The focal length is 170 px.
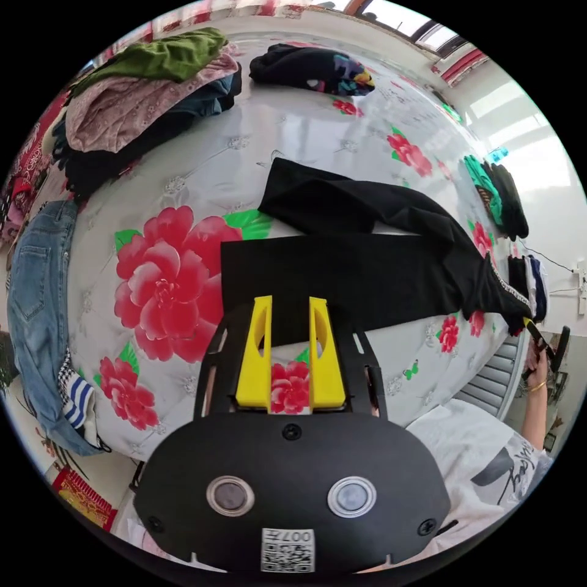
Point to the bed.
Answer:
(306, 131)

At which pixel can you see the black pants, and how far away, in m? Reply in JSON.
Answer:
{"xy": [361, 269], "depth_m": 0.209}

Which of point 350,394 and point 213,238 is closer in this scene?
point 350,394

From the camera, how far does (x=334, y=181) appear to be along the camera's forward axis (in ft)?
0.667

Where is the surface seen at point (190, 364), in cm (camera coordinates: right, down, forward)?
(-12.7, 7.9, 17.5)

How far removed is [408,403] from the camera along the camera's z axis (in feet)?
0.750

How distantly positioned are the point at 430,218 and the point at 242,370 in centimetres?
34.4

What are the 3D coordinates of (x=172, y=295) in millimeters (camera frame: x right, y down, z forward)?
(-146, -4, 171)

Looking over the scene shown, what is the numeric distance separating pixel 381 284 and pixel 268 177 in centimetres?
21.0

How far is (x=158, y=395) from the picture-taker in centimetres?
16.5

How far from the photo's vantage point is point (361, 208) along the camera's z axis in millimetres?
208

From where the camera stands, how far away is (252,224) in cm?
18.9

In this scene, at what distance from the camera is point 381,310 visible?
8.54 inches

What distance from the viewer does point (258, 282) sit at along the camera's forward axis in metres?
0.186

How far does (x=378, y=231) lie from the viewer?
0.718ft

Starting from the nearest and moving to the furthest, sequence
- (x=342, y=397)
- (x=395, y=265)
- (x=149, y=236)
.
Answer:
(x=342, y=397) < (x=149, y=236) < (x=395, y=265)

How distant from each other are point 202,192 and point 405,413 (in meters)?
0.466

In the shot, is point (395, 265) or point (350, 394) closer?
point (350, 394)

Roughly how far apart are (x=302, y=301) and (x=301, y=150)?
228 millimetres
